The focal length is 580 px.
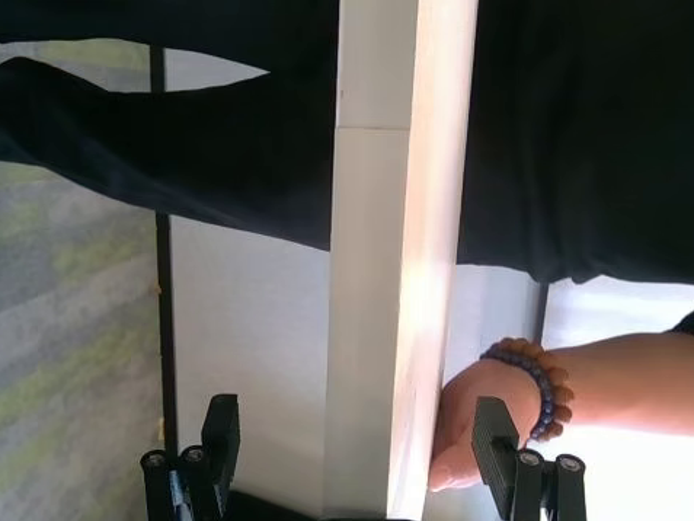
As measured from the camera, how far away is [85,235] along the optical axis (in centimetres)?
120.5

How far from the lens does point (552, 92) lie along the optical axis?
1.656 feet

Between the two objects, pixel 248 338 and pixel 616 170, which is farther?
pixel 248 338

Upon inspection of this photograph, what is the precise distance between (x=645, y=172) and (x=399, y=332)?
44.8 centimetres

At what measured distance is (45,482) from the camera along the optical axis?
114.7 cm

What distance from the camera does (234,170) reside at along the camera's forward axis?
2.113 feet

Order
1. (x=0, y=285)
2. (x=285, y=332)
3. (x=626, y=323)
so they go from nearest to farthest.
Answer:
(x=0, y=285) < (x=626, y=323) < (x=285, y=332)

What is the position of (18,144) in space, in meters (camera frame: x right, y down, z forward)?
(-0.422, -0.149, 0.711)

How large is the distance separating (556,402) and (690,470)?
3.764 feet

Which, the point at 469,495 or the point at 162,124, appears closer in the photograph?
the point at 162,124

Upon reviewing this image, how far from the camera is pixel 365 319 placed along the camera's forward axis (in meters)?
0.127

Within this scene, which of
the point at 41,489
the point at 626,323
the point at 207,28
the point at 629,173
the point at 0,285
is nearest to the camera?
the point at 629,173

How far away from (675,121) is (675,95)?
0.021m

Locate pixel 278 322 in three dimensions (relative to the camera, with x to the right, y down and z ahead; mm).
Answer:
(-178, 160, 1483)

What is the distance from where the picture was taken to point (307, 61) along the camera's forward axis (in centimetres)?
63.5

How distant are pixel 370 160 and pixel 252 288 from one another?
1.381 metres

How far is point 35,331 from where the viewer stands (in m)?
1.082

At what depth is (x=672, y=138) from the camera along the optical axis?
1.593ft

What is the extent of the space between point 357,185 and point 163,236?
4.770ft

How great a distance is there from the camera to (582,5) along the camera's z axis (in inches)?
19.70

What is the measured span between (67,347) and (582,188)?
3.501 feet

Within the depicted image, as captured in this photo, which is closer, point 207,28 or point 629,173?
point 629,173

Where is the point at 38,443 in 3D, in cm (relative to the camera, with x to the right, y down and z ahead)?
(-61.9, 36.7, 111.6)
